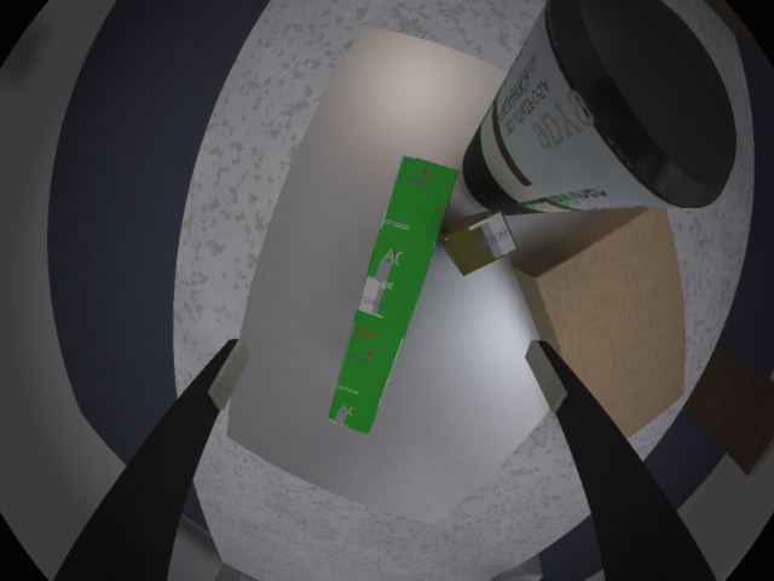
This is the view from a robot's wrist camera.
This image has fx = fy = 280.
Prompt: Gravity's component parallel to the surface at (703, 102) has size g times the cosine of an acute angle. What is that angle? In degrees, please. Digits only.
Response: 90

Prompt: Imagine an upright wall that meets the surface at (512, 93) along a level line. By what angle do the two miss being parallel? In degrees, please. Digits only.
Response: 0

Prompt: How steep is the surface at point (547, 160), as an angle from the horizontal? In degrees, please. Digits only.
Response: 90

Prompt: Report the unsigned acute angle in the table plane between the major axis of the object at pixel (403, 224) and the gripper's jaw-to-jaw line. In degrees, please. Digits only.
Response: 74

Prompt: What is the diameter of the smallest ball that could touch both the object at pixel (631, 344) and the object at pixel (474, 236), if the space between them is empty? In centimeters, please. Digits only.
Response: 2.5

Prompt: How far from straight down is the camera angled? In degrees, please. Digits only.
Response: 15

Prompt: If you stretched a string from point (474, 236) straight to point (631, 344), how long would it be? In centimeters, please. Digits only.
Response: 13.0

